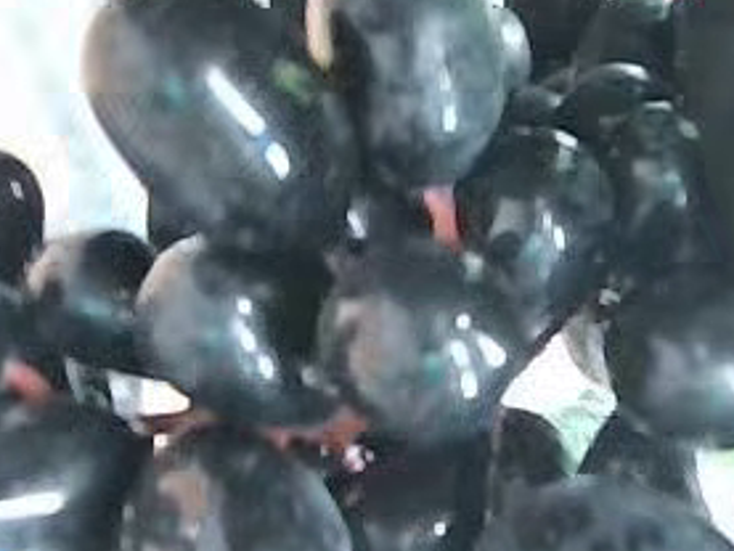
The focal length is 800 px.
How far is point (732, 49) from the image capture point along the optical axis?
5.8cm

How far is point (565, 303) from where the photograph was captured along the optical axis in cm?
7.2

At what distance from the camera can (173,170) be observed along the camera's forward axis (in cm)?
6.2

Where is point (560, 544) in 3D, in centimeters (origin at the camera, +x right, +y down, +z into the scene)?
(1.4, 1.8, 5.9)

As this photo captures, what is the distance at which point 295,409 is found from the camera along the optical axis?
6.8cm

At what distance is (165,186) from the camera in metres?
0.064

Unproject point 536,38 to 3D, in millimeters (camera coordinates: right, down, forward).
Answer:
(25, -35, 115)

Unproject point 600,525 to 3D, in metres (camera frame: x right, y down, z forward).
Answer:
(0.016, 0.017, 0.058)

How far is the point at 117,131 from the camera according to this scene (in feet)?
0.204

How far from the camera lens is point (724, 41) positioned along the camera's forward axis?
5.9cm

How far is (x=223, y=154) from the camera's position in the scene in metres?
0.060

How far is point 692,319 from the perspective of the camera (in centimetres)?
6.8
